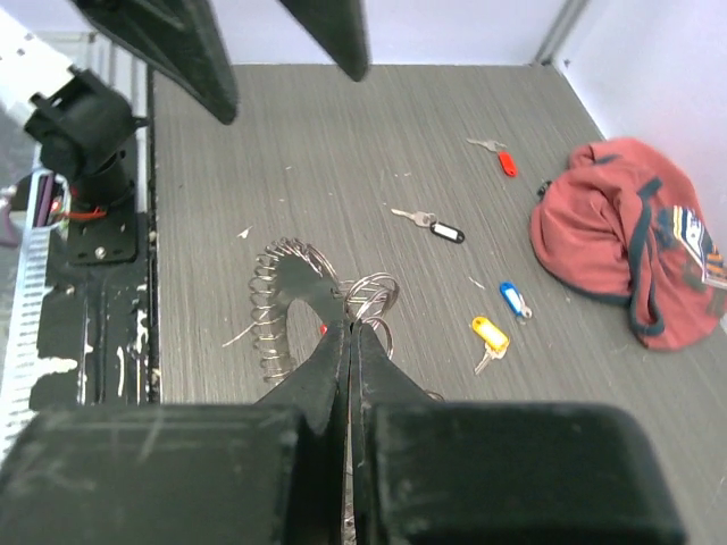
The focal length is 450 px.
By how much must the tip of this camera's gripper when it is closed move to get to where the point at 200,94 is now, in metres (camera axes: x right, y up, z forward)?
(-0.063, 0.094, 0.036)

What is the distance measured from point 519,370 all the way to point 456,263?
15.0cm

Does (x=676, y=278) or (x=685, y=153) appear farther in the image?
(x=685, y=153)

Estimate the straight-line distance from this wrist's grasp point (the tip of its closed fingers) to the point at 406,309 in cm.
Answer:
38.0

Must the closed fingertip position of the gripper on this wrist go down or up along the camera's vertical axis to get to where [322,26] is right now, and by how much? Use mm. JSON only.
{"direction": "up", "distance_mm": 150}

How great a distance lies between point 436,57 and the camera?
833 mm

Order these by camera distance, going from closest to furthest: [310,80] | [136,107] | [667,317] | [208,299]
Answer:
[208,299]
[667,317]
[136,107]
[310,80]

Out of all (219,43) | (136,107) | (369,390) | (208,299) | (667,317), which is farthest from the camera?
(136,107)

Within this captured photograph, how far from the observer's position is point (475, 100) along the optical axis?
0.74 m

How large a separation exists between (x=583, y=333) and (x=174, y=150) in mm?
573

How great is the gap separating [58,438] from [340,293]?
134mm

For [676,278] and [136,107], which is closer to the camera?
[676,278]

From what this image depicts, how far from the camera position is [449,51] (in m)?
0.83

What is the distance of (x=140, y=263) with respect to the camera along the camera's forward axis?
49.7 cm

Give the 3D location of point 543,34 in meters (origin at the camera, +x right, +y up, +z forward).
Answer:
(0.352, 0.460, 0.836)

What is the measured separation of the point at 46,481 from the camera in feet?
0.10

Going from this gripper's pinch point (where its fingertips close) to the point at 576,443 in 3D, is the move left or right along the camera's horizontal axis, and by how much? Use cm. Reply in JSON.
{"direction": "right", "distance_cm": 1.8}

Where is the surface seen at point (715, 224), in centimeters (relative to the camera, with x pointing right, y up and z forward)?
(49.6, 7.4, 61.2)

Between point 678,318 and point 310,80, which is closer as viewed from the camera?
point 678,318

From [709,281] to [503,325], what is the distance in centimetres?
27.9

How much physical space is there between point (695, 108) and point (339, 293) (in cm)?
70.8

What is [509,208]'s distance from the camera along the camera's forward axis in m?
0.63

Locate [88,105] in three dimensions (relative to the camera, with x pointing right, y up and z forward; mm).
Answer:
(-251, 161, 411)

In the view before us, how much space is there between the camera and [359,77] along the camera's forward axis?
0.775ft

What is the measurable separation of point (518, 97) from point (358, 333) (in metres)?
0.77

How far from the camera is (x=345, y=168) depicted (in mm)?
618

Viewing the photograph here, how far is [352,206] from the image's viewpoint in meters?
0.59
